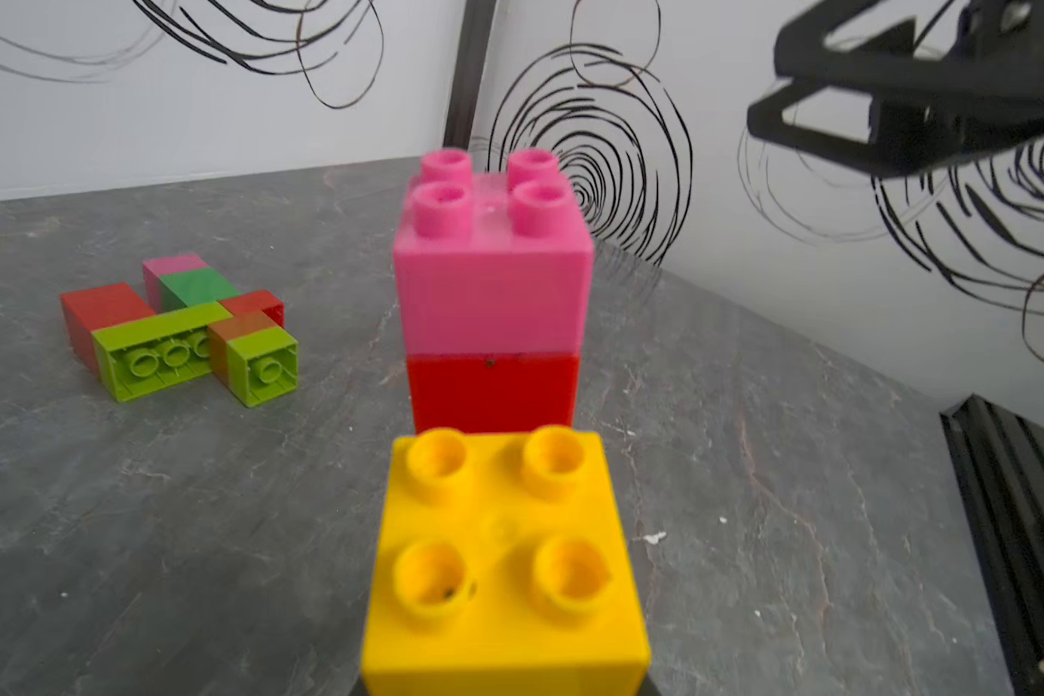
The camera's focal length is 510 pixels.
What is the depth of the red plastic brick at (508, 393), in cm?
9.6
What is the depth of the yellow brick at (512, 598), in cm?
6.3
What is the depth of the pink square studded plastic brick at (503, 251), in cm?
7.9
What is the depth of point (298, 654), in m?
0.196
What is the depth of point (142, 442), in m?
0.251
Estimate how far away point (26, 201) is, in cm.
38.9
